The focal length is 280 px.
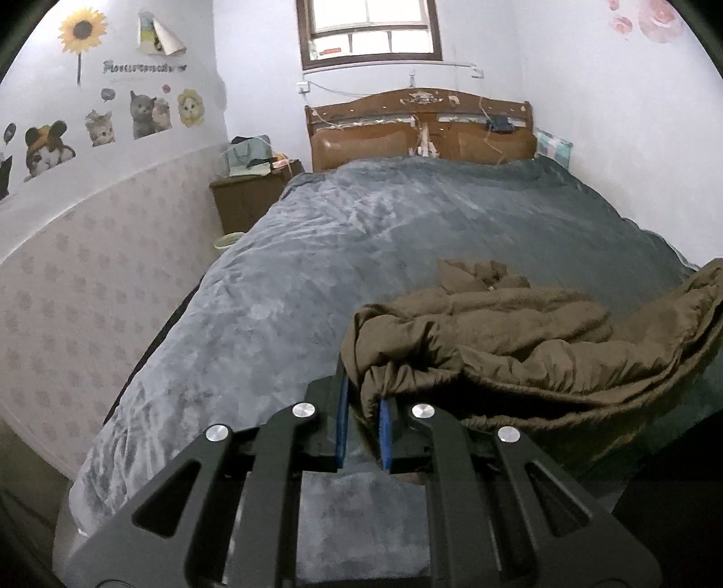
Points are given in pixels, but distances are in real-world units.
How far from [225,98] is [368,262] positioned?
2088 millimetres

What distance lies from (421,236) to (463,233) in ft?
0.55

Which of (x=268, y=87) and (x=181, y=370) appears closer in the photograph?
(x=181, y=370)

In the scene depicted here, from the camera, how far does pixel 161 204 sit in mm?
1286

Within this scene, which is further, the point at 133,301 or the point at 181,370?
the point at 133,301

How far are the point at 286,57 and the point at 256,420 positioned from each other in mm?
2476

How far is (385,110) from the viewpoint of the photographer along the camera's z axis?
1.79m

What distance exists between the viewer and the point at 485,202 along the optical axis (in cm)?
118.4

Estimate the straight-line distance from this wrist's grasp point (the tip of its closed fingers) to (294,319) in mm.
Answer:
462

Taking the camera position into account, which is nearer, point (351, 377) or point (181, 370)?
point (351, 377)

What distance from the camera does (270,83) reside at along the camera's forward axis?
172.7 cm

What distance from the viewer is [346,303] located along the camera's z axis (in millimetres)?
612

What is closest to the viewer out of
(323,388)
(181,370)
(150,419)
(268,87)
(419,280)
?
(323,388)

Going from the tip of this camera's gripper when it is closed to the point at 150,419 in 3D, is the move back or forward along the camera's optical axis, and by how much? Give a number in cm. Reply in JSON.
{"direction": "forward", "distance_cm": 21.6}

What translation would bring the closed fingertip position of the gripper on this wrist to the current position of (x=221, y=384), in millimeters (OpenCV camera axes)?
(-244, 126, 296)

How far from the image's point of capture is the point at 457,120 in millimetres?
1747

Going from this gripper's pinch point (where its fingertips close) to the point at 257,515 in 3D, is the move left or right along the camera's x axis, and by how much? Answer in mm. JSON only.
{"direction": "left", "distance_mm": 23}

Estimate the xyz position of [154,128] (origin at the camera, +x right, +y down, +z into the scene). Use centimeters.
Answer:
(-121.1, -96.3, 108.1)

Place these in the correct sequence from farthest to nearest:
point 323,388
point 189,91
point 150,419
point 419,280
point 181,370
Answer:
point 189,91 > point 419,280 > point 181,370 > point 150,419 > point 323,388

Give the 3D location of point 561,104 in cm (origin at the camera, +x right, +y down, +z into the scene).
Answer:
(150.7, -141.3, 131.2)

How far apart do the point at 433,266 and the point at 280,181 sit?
4.745ft

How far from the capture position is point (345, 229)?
96.5cm

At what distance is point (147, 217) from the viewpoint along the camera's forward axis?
118.4cm

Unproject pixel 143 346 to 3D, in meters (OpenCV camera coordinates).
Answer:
(-1.198, 0.299, 1.170)

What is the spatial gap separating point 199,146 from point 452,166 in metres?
1.75

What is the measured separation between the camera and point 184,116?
1299mm

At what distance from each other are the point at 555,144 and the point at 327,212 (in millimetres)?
1796
